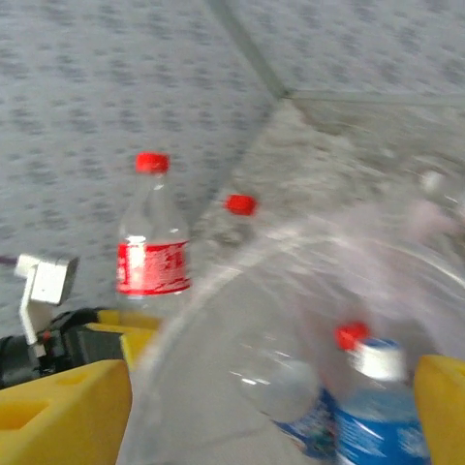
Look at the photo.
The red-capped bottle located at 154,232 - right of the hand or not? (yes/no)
No.
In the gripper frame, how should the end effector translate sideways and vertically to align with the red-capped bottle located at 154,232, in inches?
4.1 to the left, 2.9 down
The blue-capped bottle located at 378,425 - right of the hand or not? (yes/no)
Yes.
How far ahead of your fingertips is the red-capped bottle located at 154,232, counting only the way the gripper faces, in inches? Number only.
9.5
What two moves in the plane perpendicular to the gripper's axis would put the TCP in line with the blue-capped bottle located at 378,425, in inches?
2.8 to the right, 5.8 down
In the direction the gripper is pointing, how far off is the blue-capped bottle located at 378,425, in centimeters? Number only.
10.0
